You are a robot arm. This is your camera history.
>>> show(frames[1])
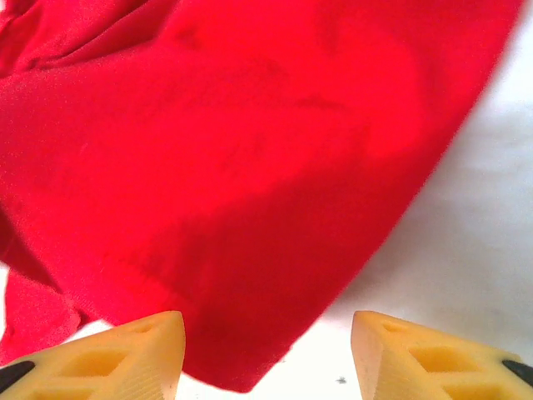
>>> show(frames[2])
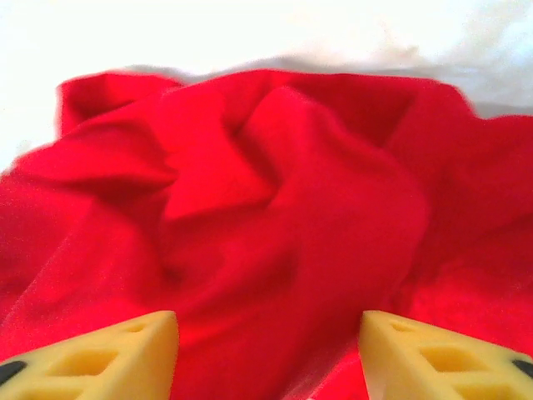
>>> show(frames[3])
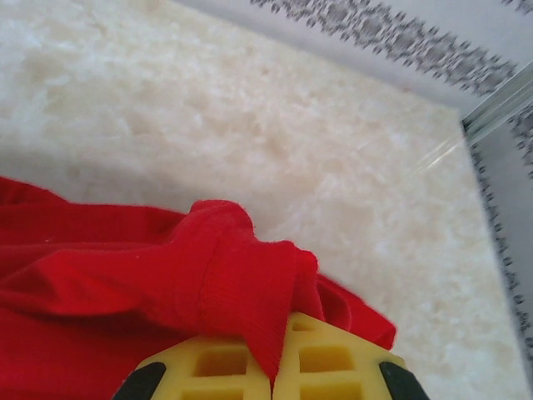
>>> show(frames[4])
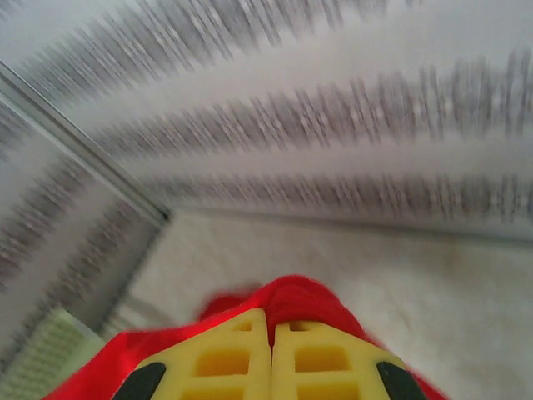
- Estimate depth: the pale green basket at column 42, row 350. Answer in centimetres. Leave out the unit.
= 56.9
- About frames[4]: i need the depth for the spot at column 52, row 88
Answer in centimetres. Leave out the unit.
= 52.3
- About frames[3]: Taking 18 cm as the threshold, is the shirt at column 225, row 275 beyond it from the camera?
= No
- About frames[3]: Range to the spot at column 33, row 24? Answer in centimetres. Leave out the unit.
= 38.7
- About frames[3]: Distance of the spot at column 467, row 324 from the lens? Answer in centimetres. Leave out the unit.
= 38.4
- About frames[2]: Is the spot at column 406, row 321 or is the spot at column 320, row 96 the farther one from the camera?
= spot at column 320, row 96
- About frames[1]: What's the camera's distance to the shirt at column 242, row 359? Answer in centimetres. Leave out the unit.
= 13.4
